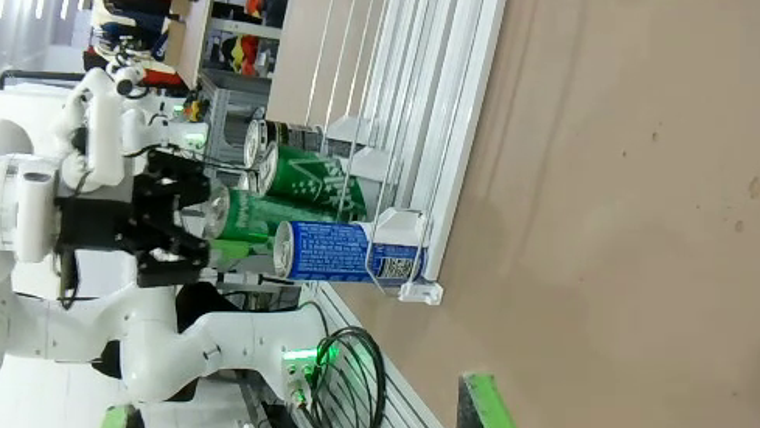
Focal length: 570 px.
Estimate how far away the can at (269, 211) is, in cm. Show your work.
Physical size ≈ 4.3 cm
Endpoints: (266, 241), (271, 196)
Size in pixels = √((271 − 266)² + (241 − 196)²) = 45 px
Distance = focal length × physical size / size in pixels = 570 × 4.3 / 45 = 54.5 cm
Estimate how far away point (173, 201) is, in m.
0.512
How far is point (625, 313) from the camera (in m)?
0.323
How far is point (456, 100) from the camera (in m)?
0.501
